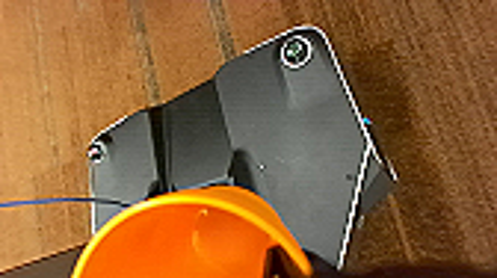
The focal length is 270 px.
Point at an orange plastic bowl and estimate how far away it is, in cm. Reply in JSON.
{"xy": [196, 232], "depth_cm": 16.6}
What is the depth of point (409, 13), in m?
0.640
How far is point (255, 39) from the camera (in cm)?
80.2
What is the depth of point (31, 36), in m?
1.272
